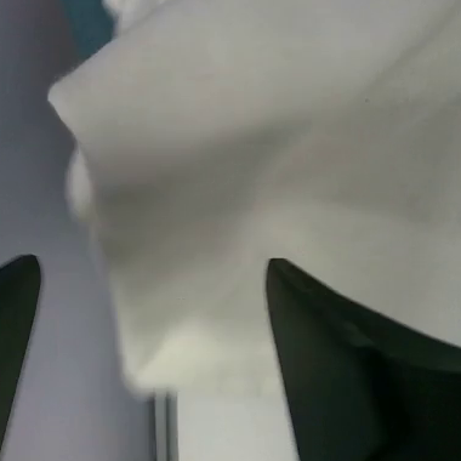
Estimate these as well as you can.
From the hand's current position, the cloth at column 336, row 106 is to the right.
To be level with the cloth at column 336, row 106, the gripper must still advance 5.2 cm.
